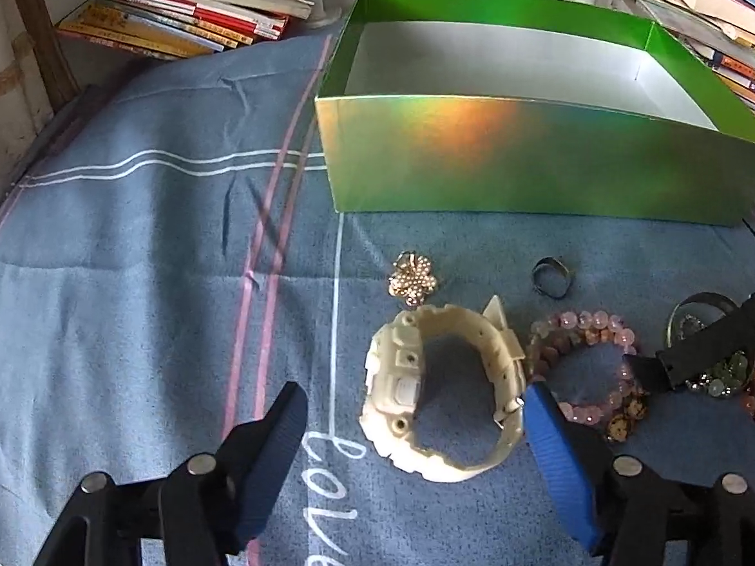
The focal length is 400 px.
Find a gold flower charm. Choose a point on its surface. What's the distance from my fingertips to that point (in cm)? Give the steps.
Where the fingertips would meet: pixel (411, 388), depth: about 13.1 cm
Gold flower charm: pixel (411, 281), depth: about 17.4 cm
Ahead = object depth - fingertip depth = 17.4 - 13.1 = 4.3 cm
Right of the fingertips: about 0.0 cm
Down from the fingertips: about -3.6 cm
Distance = sqrt(ahead^2 + right^2 + down^2) = sqrt(4.3^2 + 0.0^2 + (-3.6)^2) = 5.6 cm
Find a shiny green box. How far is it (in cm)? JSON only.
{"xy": [457, 98], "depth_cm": 15.1}
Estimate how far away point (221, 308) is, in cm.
17.8
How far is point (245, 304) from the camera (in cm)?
18.0
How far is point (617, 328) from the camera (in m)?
0.16
